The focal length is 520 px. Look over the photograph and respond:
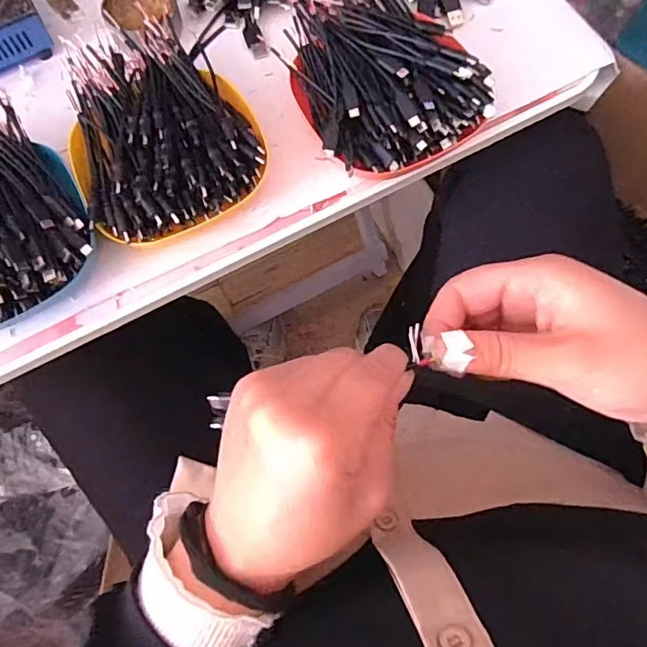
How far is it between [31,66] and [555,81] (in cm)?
44.3

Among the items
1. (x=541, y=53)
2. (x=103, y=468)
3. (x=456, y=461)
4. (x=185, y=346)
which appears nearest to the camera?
(x=456, y=461)

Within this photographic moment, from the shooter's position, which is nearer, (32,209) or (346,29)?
(32,209)

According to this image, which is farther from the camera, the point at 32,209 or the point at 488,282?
the point at 32,209

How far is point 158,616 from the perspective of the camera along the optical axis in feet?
0.79

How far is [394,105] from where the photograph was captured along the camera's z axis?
0.36m

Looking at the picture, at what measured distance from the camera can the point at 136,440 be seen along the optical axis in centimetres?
56.3

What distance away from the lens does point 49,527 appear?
0.68 m

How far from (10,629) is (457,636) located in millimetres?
606

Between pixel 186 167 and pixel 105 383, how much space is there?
300mm

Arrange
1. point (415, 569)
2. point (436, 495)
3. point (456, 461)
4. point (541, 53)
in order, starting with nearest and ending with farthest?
point (415, 569)
point (436, 495)
point (456, 461)
point (541, 53)

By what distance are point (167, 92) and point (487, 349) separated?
29.3 centimetres

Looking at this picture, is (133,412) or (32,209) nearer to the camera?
(32,209)

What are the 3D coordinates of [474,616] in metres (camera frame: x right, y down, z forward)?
(0.059, 0.115, 0.215)

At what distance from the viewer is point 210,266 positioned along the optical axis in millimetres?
382

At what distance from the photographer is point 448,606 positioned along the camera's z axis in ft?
0.72

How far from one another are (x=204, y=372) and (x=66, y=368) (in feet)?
0.69

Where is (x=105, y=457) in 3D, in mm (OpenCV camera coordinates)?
(-217, 133, 514)

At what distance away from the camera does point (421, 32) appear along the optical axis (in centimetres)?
38.7

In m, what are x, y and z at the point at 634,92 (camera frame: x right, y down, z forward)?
(0.418, -0.312, 0.719)

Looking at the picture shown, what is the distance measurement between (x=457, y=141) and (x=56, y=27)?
0.37m

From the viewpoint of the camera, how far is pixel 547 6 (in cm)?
45.4

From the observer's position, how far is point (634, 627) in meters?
0.24
